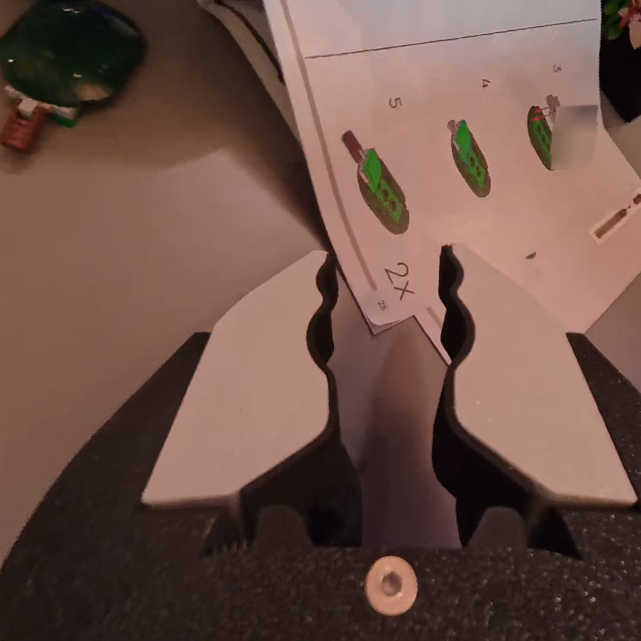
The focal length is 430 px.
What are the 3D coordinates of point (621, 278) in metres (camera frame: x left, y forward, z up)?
(-0.152, 0.192, 0.021)

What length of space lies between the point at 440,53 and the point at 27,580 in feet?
0.607

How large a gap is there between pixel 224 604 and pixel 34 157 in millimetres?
139

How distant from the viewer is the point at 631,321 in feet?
0.617

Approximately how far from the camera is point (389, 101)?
0.509 feet

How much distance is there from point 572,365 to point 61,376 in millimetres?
127

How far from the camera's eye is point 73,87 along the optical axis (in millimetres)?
138

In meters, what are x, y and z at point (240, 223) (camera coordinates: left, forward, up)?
(0.025, 0.151, 0.034)

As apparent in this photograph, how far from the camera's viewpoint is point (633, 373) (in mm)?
181

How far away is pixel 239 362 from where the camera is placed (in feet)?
0.293

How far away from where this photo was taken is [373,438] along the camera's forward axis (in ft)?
0.477

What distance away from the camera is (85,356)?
132 millimetres

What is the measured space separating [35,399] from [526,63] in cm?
21.7

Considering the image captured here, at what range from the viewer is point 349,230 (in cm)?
15.9

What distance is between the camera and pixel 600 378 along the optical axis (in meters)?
0.075

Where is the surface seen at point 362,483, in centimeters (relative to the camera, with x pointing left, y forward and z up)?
(-1.5, 14.1, -5.1)
